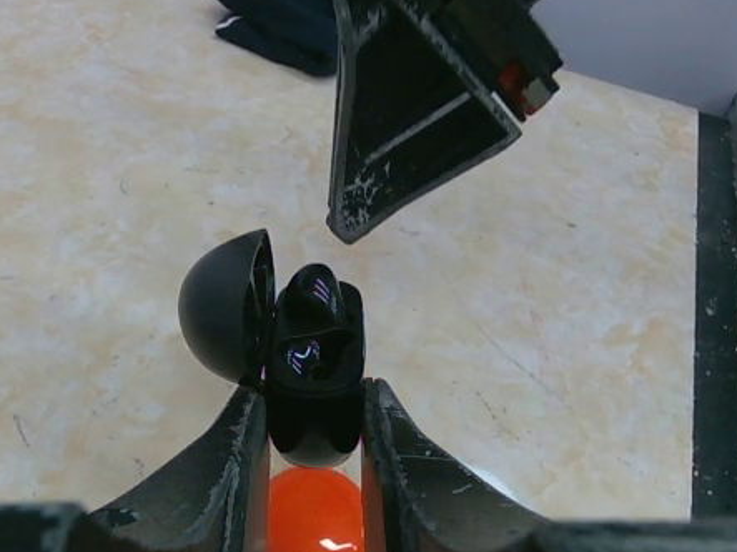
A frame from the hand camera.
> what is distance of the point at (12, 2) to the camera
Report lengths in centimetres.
Its depth is about 60.6 cm.
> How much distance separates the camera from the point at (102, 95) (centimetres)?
Estimated at 49.9 cm.
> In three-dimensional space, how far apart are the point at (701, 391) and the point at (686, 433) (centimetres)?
About 5.5 cm.
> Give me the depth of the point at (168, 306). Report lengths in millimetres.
It's roughly 341 mm from the lens.
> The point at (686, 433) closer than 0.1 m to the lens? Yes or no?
no
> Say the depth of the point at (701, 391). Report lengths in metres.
0.385 m, roughly.
